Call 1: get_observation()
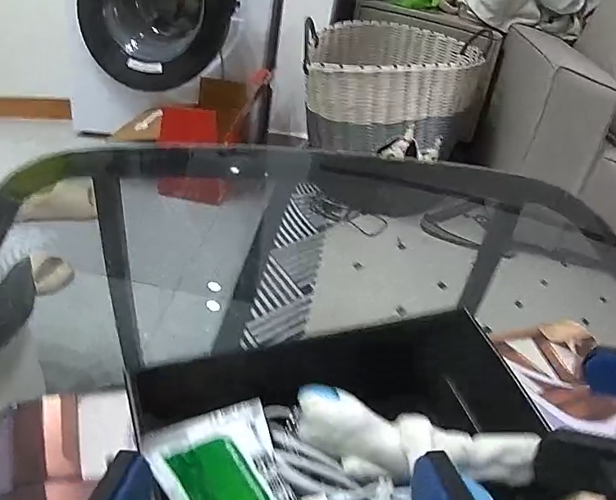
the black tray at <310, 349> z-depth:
22.4 centimeters
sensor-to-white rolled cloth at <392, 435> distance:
20.5 centimeters
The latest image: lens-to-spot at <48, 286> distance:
36.6 centimeters
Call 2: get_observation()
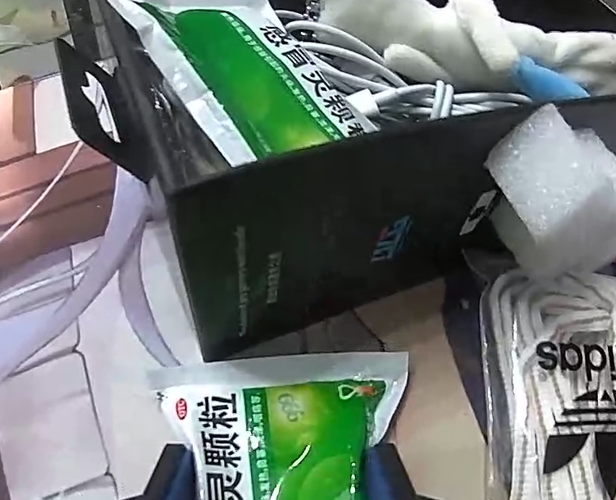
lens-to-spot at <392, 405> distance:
12.9 centimeters
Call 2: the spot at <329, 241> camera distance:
11.1 centimeters
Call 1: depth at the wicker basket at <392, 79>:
101.7 centimeters
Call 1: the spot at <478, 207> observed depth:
53.0 centimeters
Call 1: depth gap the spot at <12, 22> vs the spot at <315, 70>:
28.4 centimeters
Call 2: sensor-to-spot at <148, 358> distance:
13.4 centimeters
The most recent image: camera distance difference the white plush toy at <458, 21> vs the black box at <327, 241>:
4.0 centimeters
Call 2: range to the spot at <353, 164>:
9.1 centimeters
